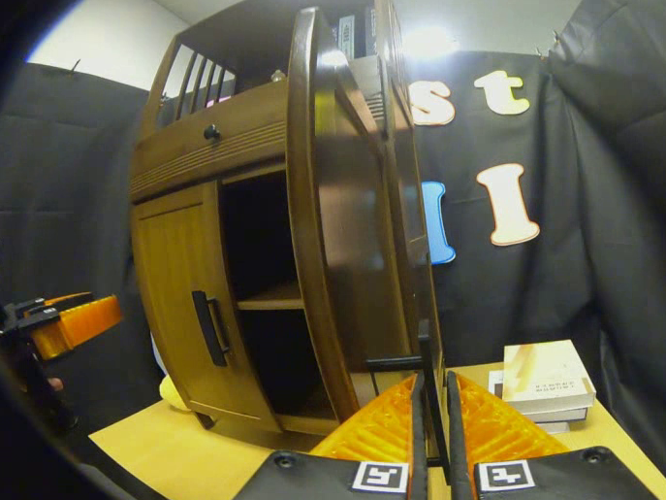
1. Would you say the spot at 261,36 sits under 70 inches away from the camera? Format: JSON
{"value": true}
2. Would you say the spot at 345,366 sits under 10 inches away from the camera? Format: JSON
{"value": true}
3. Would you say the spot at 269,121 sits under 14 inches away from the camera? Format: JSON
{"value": false}
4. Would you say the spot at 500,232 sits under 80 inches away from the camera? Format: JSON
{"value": true}
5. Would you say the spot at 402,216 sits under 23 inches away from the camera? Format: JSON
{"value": true}
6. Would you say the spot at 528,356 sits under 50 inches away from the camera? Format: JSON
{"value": true}
